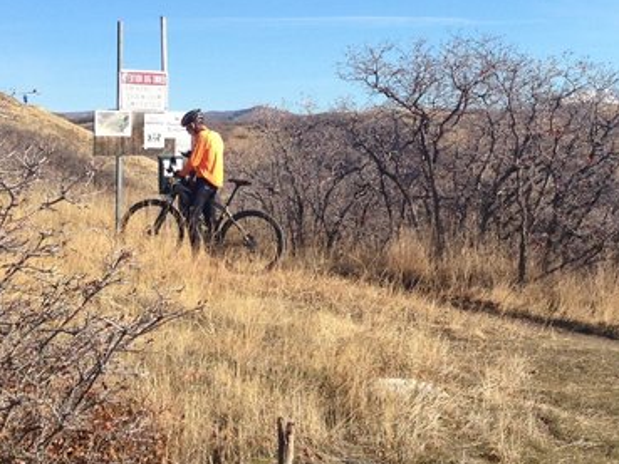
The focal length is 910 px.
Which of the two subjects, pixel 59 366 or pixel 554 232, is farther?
pixel 554 232

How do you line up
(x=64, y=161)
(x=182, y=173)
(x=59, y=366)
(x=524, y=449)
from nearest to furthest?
(x=59, y=366)
(x=524, y=449)
(x=182, y=173)
(x=64, y=161)

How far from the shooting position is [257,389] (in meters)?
5.23

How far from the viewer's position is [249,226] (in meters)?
12.1

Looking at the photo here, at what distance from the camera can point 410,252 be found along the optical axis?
12158 mm

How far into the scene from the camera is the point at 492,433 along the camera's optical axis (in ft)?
16.8

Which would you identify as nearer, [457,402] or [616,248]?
[457,402]

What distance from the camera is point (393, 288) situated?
11087 millimetres

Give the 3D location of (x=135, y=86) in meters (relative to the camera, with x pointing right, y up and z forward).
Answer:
(-2.25, 1.91, 11.96)

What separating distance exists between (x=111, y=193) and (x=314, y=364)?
1414 cm

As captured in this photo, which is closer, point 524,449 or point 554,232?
point 524,449

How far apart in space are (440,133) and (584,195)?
2247mm

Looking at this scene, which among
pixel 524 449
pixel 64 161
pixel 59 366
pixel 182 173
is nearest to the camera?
pixel 59 366

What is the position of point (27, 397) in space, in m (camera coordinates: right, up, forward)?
(-1.08, -0.64, 3.69)

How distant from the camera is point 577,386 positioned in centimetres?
691

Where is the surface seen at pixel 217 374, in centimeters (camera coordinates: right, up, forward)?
(-53, -84, 551)

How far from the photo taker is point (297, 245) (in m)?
13.5

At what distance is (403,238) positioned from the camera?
12669 millimetres

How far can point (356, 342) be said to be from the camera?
6681 mm

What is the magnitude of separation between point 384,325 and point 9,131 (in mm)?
18305

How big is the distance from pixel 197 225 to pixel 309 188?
3.49 meters

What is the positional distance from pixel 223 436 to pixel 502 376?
2675mm

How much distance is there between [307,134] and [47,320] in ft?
36.0
